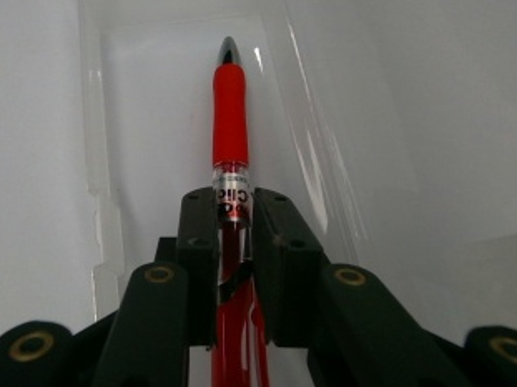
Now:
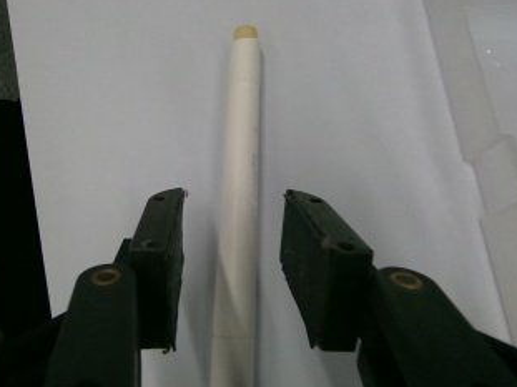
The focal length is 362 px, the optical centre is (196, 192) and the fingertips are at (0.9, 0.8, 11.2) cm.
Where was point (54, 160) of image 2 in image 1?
out of view
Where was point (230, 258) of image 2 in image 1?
out of view
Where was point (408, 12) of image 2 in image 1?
[74, 38]
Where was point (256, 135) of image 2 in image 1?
out of view
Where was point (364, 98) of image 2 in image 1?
[13, 147]
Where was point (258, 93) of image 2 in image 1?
out of view
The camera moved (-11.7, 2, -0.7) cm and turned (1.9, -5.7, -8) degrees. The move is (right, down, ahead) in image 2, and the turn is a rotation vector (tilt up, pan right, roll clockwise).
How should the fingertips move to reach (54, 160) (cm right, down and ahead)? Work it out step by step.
Match in image 1: out of view, so can't triangulate
Estimated depth ≈ 14.5 cm
Right of the camera = (x − centre x) × depth / focal length = (54 − 196) × 14.5 / 362 = -5.7 cm
Down from the camera = (y − centre y) × depth / focal length = (160 − 192) × 14.5 / 362 = -1.3 cm
From the fingertips = (right, down, depth) − fingertips = (-5.7, -1.3, 14.5) − (0.9, 0.8, 11.2) = (-6.6, -2.1, 3.3) cm
Would the fingertips close on that exact spot? no
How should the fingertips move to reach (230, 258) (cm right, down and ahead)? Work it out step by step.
Match in image 1: out of view, so can't triangulate
Estimated depth ≈ 11.8 cm
Right of the camera = (x − centre x) × depth / focal length = (230 − 196) × 11.8 / 362 = 1.1 cm
Down from the camera = (y − centre y) × depth / focal length = (258 − 192) × 11.8 / 362 = 2.2 cm
From the fingertips = (right, down, depth) − fingertips = (1.1, 2.2, 11.8) − (0.9, 0.8, 11.2) = (0.2, 1.4, 0.6) cm
Would the fingertips close on that exact spot? maybe
